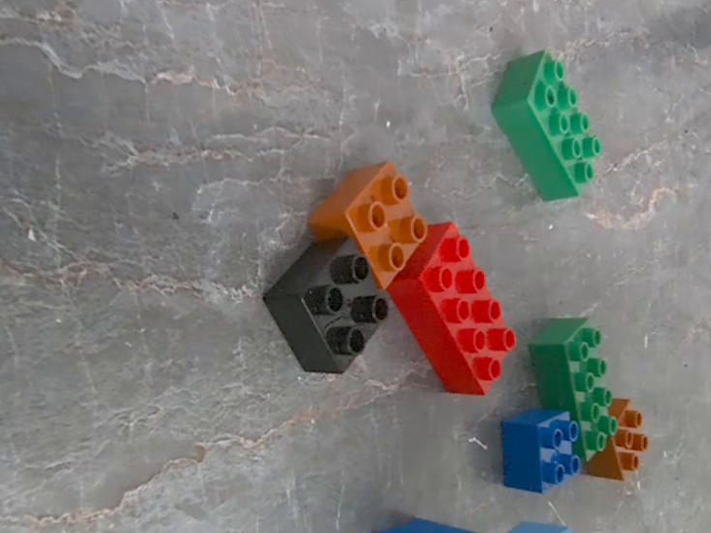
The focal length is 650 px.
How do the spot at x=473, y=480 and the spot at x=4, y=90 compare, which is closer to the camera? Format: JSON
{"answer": "spot at x=4, y=90"}
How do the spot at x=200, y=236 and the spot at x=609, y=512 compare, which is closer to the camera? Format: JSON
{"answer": "spot at x=200, y=236"}
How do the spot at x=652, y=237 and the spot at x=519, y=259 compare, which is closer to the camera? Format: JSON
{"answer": "spot at x=519, y=259"}
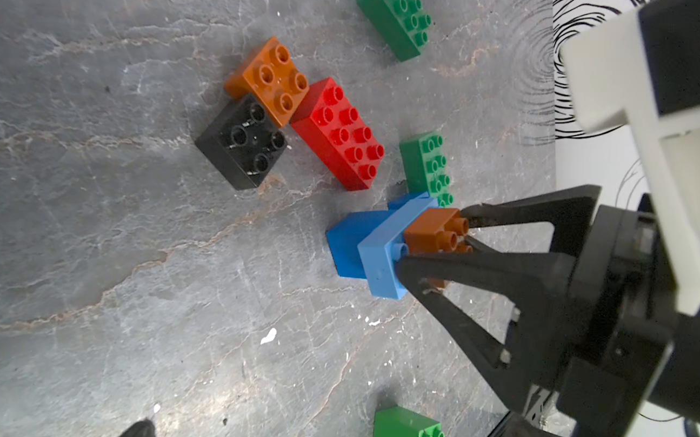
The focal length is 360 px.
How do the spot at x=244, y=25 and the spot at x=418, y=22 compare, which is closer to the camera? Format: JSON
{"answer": "spot at x=244, y=25"}
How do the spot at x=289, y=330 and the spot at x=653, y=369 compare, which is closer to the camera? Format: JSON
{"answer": "spot at x=653, y=369"}
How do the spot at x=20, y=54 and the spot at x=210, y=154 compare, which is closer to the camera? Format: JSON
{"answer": "spot at x=20, y=54"}
